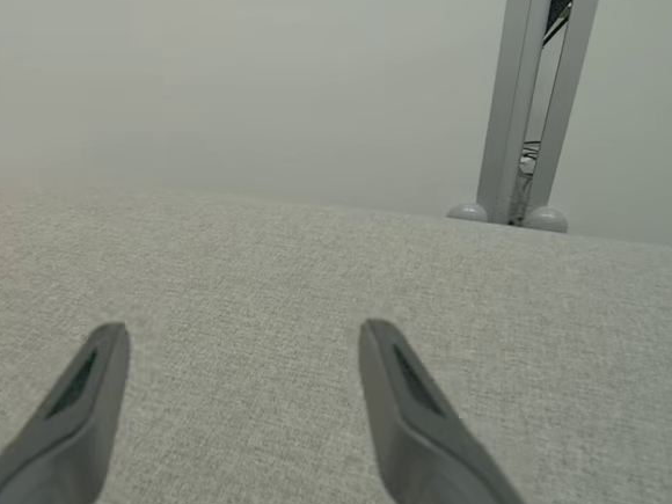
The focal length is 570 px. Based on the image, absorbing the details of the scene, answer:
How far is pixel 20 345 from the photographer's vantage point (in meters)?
0.206

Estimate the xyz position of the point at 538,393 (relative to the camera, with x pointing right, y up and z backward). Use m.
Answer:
(0.065, -0.046, -0.197)

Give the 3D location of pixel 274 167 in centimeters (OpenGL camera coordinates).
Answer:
(-7.1, 9.4, -64.6)

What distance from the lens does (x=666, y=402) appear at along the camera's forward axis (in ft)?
0.644

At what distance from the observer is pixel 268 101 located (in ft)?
1.995

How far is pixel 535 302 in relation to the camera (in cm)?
24.8

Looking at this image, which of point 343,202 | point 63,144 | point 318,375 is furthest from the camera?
point 63,144

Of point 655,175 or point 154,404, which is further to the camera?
point 655,175

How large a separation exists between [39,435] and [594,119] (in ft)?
1.858

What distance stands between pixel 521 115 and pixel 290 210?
314 millimetres

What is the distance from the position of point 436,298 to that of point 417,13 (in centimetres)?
36.8

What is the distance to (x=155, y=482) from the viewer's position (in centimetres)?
15.6

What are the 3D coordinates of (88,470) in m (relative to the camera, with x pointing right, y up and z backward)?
(-0.035, -0.031, -0.074)

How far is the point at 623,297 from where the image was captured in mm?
256

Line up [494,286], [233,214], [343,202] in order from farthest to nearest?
[343,202]
[233,214]
[494,286]

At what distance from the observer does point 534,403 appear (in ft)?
0.629

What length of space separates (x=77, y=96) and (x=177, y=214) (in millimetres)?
439

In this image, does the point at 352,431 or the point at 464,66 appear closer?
the point at 352,431

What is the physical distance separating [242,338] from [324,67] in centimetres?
42.1

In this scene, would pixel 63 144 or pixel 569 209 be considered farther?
pixel 63 144

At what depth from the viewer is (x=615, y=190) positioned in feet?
1.901

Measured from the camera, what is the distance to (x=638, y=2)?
0.500m

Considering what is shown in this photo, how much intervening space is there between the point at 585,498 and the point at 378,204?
0.491 meters
